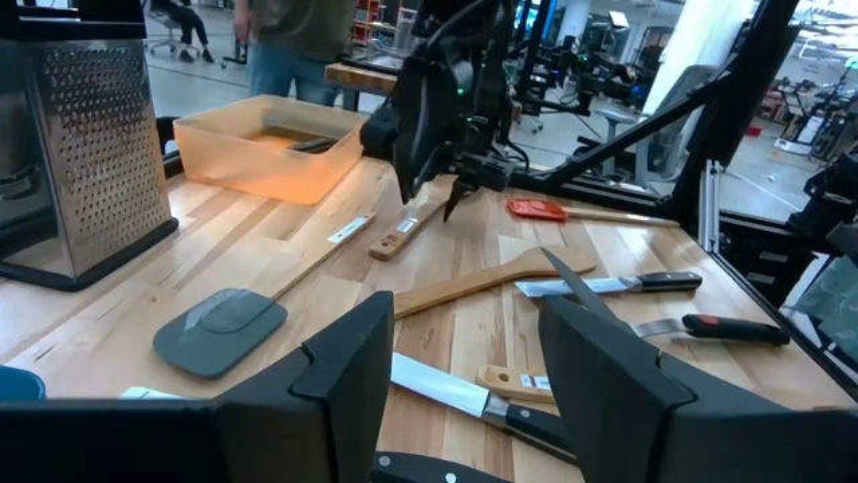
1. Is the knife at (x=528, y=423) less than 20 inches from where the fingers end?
Yep
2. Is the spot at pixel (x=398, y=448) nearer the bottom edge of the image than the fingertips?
Yep
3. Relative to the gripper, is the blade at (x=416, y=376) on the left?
Yep
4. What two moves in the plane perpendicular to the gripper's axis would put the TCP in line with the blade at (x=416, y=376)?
2 centimetres to the left and 14 centimetres down
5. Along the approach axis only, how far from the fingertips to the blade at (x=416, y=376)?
16 centimetres
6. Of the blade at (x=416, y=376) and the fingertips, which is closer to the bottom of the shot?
The blade at (x=416, y=376)
